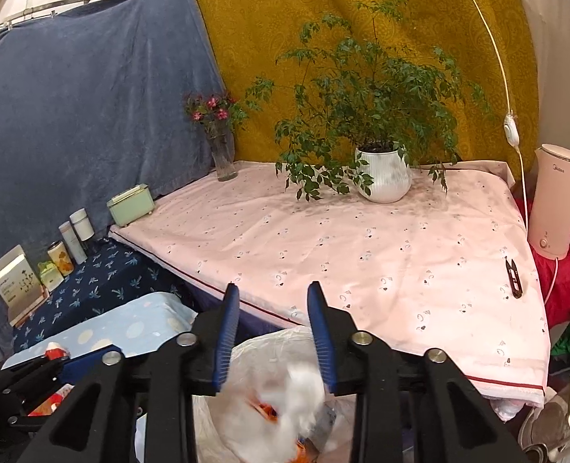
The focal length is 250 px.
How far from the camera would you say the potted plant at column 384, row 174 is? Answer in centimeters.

56.6 centimeters

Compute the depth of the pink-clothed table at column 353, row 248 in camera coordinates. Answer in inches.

19.2 inches

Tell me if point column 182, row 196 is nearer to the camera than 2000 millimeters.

Yes

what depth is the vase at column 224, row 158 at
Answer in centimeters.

111.4 centimeters

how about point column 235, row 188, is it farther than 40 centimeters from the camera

Yes

